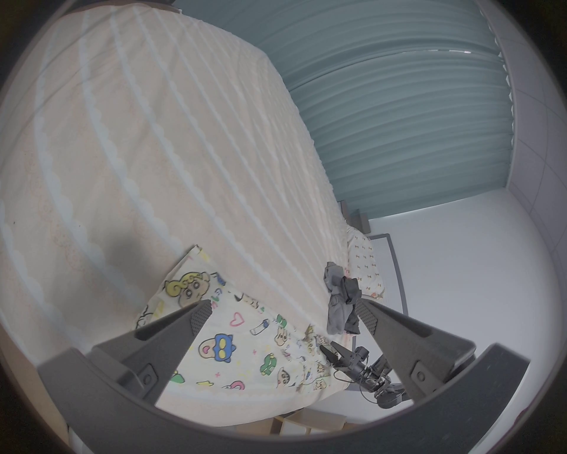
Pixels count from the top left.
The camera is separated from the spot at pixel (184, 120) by 19.8 cm.
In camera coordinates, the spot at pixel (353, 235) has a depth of 135.7 cm.
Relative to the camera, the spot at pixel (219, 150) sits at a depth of 26.4 cm.
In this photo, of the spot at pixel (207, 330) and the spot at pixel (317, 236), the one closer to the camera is the spot at pixel (207, 330).
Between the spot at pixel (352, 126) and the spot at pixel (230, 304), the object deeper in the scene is the spot at pixel (352, 126).
